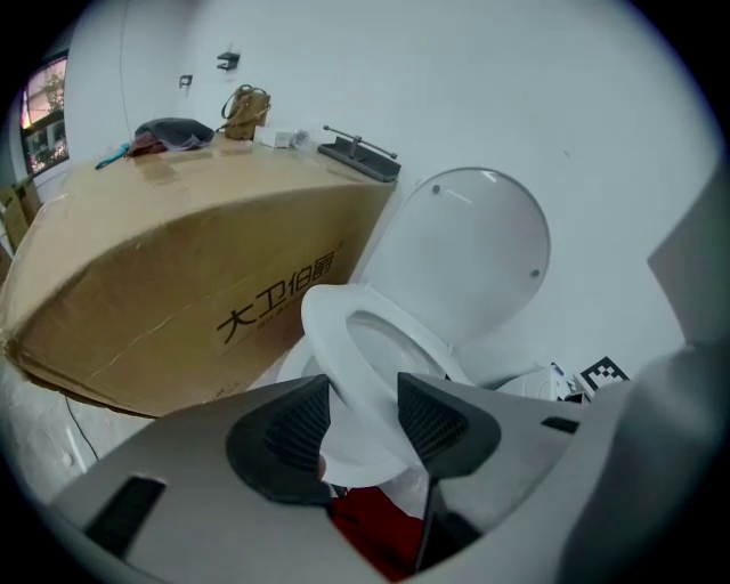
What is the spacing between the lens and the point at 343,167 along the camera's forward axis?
1.465 feet

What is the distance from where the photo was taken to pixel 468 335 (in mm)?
410

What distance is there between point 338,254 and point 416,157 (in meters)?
0.398

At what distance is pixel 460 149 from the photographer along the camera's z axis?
0.381 m

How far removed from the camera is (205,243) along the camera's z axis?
0.143 meters

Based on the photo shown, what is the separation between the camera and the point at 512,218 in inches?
10.22

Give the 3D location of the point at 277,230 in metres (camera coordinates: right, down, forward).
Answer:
(-0.130, -0.091, 0.236)

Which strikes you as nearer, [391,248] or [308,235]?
[308,235]

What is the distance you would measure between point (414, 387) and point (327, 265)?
448 millimetres

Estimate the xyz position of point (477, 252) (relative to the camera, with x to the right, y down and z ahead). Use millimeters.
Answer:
(238, -82, 321)

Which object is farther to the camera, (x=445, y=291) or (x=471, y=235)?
(x=445, y=291)

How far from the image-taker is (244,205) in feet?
0.518

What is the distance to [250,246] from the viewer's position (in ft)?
0.685

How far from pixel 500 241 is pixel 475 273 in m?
0.086

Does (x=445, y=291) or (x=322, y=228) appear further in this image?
(x=445, y=291)

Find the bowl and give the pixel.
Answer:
(289, 365)

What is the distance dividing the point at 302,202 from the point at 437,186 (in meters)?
0.256

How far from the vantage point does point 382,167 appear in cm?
49.8
